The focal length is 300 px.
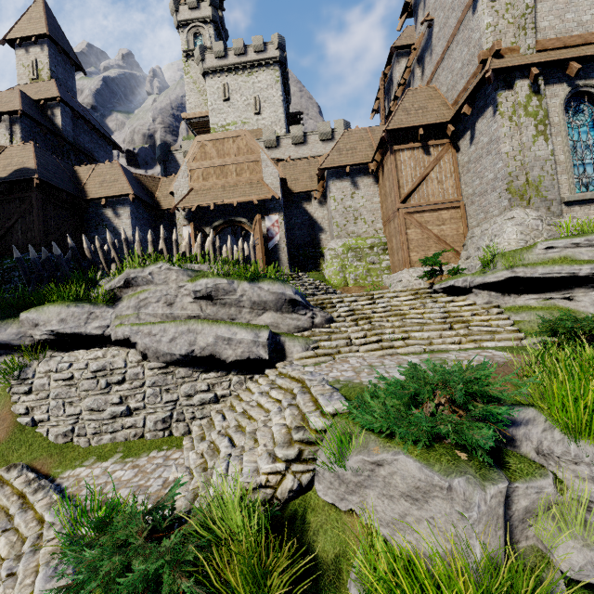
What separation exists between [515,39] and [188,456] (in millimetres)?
17987

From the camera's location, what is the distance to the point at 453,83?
13969mm

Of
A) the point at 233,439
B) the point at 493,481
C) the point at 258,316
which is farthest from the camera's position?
the point at 258,316

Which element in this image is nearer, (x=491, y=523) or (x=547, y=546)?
(x=491, y=523)

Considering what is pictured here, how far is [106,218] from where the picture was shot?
1803 centimetres

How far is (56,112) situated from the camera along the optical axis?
70.8ft

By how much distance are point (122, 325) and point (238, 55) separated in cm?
4329

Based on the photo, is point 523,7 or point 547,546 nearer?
point 547,546

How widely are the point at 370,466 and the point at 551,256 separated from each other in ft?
32.6

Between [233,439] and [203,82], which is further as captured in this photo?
[203,82]

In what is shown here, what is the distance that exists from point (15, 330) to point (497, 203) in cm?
1741

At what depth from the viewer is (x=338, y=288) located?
52.5 feet

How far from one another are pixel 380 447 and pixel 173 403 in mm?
7325

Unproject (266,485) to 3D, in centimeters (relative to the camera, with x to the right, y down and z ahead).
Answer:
(-47, 296, 465)

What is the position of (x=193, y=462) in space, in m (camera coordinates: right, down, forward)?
(-2.34, 3.75, 6.71)

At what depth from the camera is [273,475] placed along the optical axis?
15.1ft

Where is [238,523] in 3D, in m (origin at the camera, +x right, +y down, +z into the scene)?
(-0.67, 2.58, 3.38)

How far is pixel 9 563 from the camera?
5137 mm

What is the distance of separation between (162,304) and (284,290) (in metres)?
3.90

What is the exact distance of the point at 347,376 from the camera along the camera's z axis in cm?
678

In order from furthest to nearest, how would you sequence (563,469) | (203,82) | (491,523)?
(203,82) → (563,469) → (491,523)

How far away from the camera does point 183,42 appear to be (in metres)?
41.9

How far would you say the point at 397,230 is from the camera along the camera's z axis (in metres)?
14.6
